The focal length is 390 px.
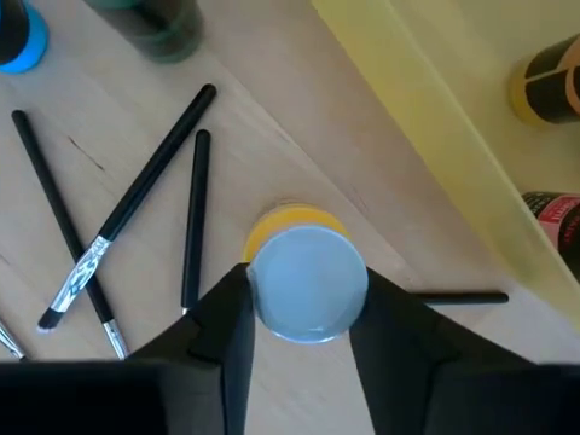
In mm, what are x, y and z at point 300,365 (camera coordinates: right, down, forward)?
(5, 73, 196)

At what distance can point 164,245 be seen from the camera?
18.4 cm

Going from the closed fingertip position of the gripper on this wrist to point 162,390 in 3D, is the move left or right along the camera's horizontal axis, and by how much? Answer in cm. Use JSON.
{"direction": "left", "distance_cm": 1.6}

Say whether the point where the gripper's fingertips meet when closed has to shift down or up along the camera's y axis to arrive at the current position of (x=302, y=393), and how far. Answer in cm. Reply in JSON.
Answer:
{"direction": "down", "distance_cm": 7.0}

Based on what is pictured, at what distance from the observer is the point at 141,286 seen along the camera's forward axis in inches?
7.30

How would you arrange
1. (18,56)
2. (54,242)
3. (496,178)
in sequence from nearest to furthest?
1. (496,178)
2. (18,56)
3. (54,242)

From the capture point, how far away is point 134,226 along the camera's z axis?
182 millimetres

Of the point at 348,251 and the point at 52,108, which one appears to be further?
the point at 52,108

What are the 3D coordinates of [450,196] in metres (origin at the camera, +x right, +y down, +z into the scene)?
(0.075, -0.010, 0.190)

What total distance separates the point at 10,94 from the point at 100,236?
77 millimetres

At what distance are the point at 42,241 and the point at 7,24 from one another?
0.306 ft

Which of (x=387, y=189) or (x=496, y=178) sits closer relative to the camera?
(x=496, y=178)

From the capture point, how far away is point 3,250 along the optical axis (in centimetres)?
17.9

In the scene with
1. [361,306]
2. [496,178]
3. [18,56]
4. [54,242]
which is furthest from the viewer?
[54,242]

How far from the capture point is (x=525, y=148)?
18.9 centimetres

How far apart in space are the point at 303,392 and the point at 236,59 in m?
0.163

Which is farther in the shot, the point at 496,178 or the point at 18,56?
the point at 18,56

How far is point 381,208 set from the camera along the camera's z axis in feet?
0.620

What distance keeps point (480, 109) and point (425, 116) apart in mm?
50

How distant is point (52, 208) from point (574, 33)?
0.828 feet

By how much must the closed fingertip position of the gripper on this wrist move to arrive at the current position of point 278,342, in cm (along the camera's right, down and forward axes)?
(-1.0, 4.4, 8.4)

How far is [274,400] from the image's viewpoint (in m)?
0.197

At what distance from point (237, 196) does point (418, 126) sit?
0.086 m

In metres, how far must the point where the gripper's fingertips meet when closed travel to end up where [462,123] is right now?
0.069

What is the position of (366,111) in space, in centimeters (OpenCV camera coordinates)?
(3.5, -4.9, 18.3)

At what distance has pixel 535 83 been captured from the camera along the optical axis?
0.169 metres

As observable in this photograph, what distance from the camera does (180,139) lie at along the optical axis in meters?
0.175
